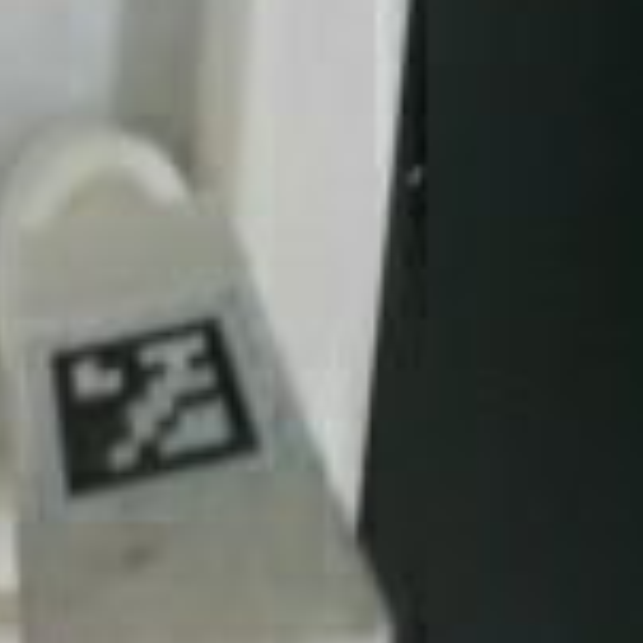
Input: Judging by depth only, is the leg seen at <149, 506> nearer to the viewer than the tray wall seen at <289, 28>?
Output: Yes.
